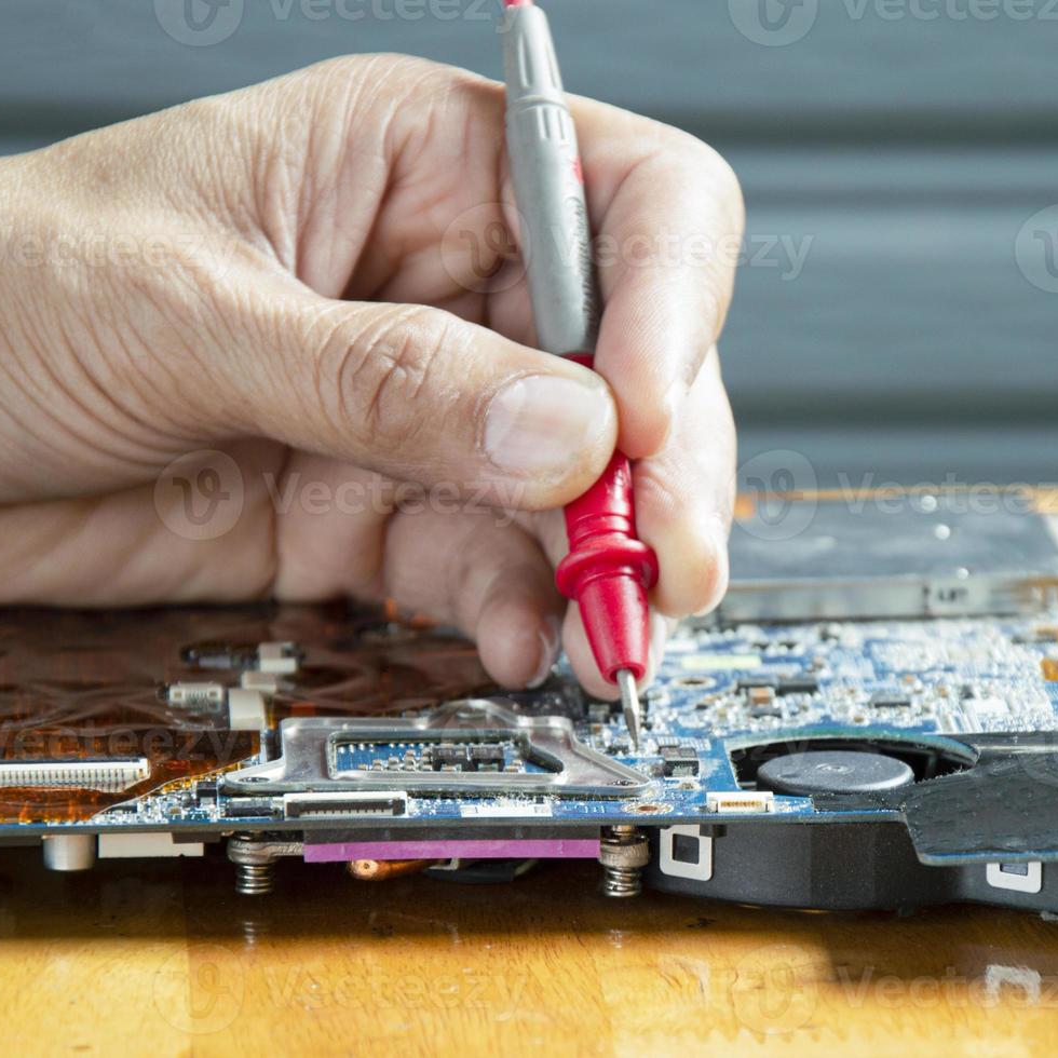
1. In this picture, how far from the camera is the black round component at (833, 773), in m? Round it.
0.43 m
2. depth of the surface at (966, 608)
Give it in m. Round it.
0.52 m
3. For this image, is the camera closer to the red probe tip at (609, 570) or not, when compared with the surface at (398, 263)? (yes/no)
yes
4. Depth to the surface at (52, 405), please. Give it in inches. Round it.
20 in
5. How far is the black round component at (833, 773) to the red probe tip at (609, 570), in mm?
60 mm
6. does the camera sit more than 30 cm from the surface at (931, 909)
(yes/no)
yes
